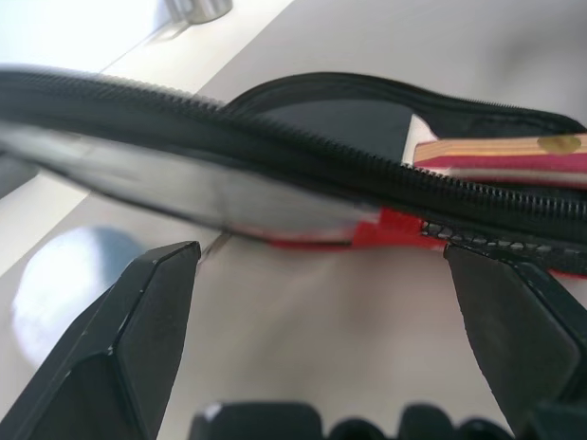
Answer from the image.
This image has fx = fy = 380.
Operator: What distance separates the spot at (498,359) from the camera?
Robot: I'd say 3.1 inches.
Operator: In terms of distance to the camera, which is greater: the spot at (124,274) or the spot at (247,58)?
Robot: The spot at (247,58) is the farther one.
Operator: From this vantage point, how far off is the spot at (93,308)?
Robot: Around 2.6 inches.
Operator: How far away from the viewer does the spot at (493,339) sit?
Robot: Looks like 3.2 inches.
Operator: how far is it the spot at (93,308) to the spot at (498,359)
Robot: Best guess: 3.2 inches.
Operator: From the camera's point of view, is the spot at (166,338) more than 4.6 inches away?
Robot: nope
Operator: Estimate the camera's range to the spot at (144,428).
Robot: That's 2.6 inches.
